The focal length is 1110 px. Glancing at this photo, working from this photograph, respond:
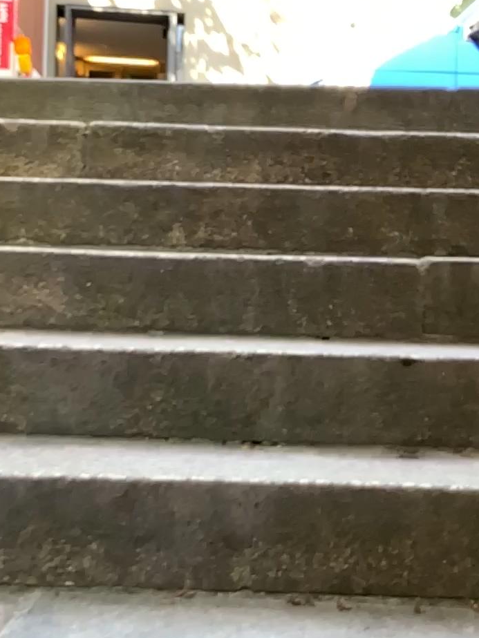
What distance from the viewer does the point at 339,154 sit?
9.40 ft

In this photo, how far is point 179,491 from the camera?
1666 millimetres

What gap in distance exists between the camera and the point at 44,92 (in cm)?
297

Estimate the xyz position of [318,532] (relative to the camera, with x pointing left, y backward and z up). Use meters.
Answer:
(-0.12, -1.65, -0.32)

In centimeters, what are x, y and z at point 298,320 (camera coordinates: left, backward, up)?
(-12, -227, 0)

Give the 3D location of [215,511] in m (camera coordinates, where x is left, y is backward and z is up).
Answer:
(0.03, -1.66, -0.29)

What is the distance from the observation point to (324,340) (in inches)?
88.4

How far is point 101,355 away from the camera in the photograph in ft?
6.59

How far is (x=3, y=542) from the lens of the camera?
168 cm

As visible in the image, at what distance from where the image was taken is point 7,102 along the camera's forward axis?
9.62ft

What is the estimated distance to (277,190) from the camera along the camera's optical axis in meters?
2.64

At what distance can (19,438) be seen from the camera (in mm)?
1925
